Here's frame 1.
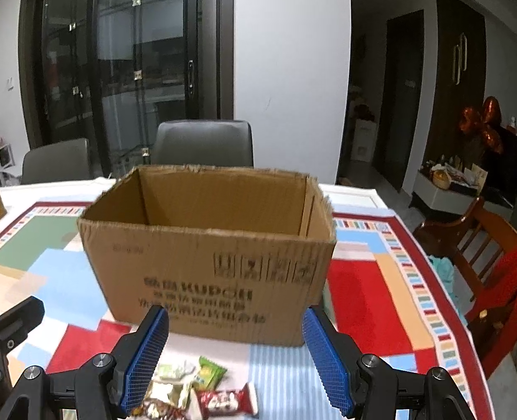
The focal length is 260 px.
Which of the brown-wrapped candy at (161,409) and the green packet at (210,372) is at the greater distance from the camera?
green packet
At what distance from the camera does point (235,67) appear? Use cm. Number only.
115.7
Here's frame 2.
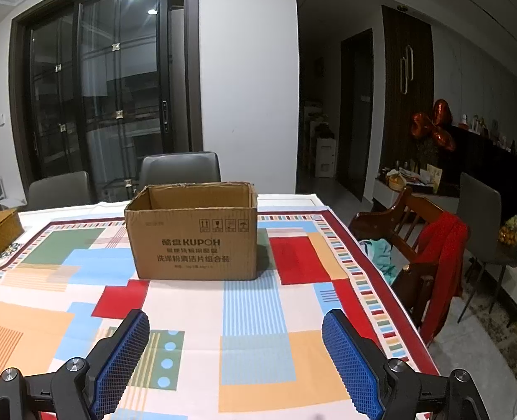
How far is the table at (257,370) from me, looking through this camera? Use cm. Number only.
29.2
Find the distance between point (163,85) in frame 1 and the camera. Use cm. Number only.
129.8
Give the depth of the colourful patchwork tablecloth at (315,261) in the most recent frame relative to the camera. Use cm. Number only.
53.3
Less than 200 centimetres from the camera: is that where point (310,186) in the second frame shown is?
no
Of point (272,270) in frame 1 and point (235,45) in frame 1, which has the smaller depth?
point (272,270) in frame 1
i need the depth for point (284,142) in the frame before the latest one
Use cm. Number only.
134.6
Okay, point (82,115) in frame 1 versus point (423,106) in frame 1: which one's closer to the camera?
point (82,115) in frame 1
